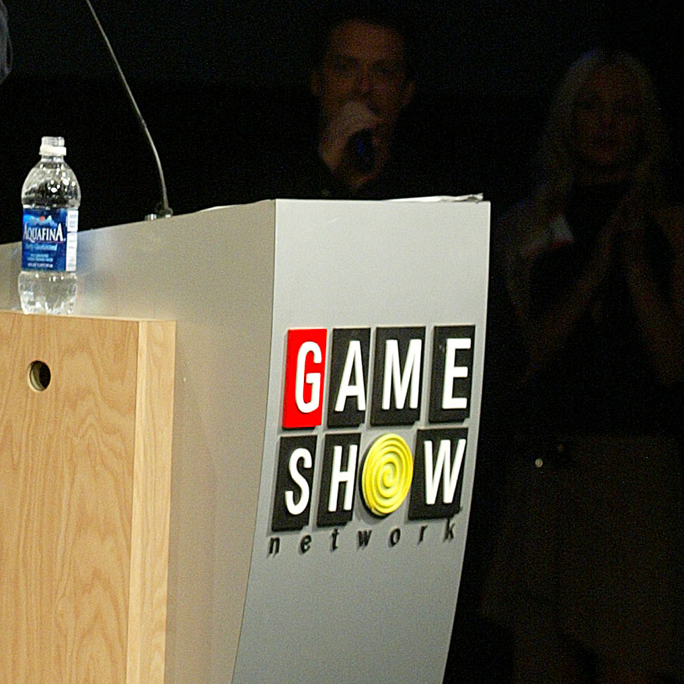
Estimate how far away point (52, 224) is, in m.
5.754
